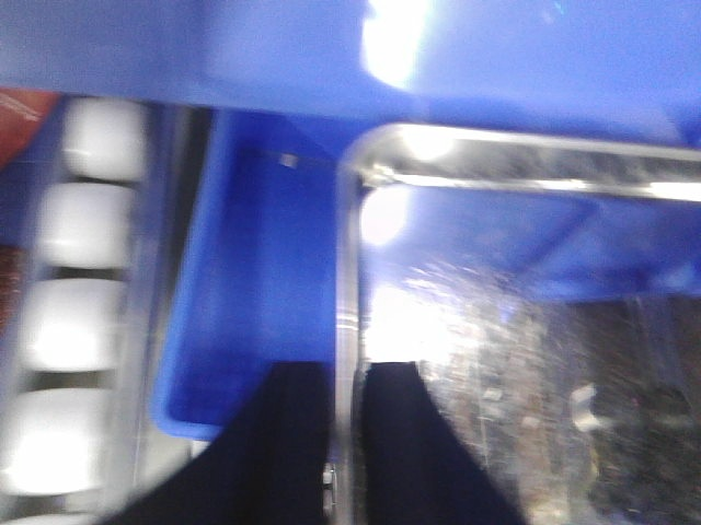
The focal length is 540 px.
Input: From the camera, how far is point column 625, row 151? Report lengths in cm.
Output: 24.5 cm
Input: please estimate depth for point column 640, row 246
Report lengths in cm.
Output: 28.0 cm
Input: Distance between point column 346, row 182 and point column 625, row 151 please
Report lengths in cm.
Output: 12.7 cm
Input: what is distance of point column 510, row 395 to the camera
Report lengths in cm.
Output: 24.6 cm
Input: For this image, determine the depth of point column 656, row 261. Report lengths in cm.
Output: 28.7 cm
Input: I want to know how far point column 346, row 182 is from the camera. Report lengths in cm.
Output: 23.4 cm
